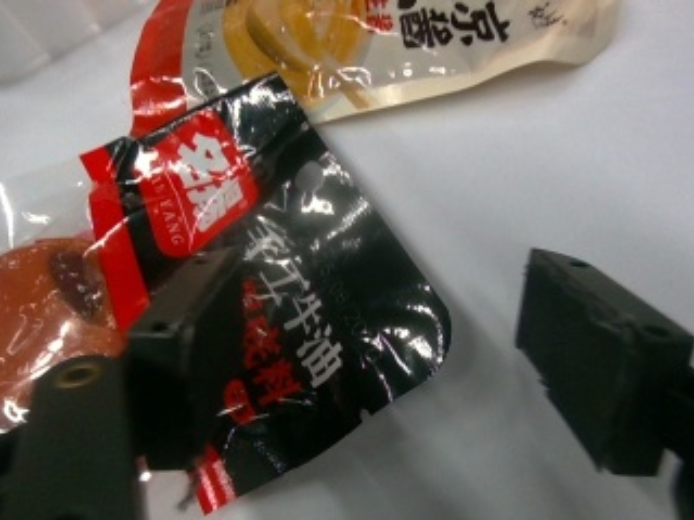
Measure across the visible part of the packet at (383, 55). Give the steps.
Physical span ≈ 15.5 cm
Endpoints: (134, 68), (606, 44)
Apparent span = √((606 − 134)² + (68 − 44)²) = 473 px
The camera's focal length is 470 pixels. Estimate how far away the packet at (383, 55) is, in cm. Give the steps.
Distance = focal length × physical span / apparent span = 470 × 15.5 / 473 = 15.4 cm
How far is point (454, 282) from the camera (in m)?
0.12
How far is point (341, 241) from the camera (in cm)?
11.0
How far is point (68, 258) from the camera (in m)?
0.12
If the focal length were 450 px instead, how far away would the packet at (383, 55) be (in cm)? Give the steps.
Distance = focal length × physical span / apparent span = 450 × 15.5 / 473 = 14.7 cm
